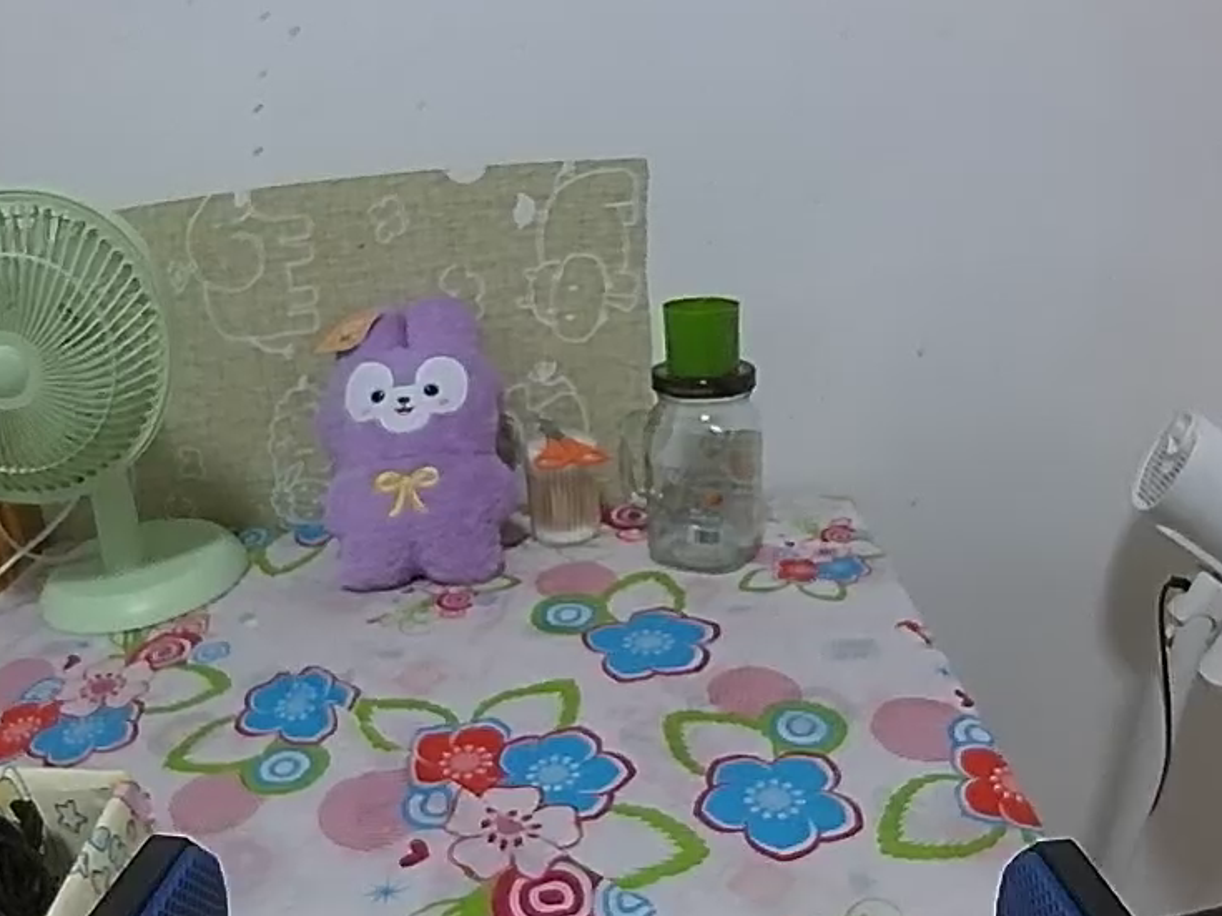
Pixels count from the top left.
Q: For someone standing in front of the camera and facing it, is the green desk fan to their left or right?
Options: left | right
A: right
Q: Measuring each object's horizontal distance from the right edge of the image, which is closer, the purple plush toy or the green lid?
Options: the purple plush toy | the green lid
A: the green lid
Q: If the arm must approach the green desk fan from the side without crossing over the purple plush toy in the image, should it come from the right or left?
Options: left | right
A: left
